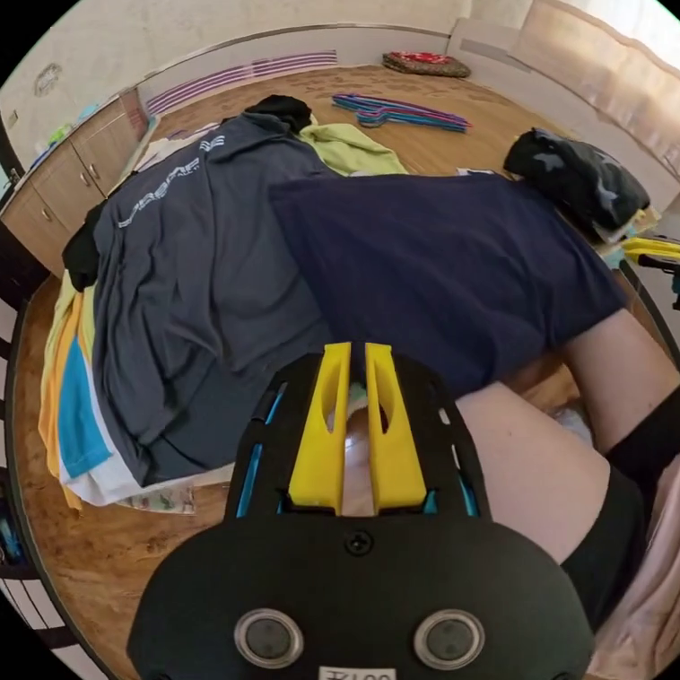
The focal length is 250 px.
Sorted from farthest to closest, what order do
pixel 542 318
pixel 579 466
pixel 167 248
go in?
pixel 167 248 → pixel 542 318 → pixel 579 466

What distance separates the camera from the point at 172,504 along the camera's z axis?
1.365 ft

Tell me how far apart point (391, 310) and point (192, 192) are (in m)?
0.36

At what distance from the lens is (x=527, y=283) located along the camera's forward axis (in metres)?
0.26

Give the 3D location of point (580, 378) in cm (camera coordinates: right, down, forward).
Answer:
(34.6, 5.3, 25.5)

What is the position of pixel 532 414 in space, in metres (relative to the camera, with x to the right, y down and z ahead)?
(0.199, 0.077, 0.207)

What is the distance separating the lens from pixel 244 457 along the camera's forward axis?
0.07m

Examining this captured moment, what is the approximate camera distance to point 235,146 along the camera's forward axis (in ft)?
1.12

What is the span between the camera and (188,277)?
24.5 centimetres

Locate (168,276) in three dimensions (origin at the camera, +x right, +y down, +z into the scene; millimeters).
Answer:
(-206, -75, 260)

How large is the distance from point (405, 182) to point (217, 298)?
312 mm

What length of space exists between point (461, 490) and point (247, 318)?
0.25 metres

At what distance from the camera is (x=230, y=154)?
1.112 feet

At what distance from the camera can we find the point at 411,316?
0.812ft

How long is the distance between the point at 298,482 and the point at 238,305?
230 millimetres

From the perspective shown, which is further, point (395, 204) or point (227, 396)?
point (395, 204)

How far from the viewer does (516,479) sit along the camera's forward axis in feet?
0.54

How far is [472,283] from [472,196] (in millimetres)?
201

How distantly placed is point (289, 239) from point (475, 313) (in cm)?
23.0

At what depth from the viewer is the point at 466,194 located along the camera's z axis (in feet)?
1.13

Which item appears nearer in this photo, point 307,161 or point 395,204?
point 395,204

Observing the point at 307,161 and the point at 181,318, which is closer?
the point at 181,318

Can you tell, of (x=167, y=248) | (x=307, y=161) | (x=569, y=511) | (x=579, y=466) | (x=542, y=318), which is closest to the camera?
(x=569, y=511)
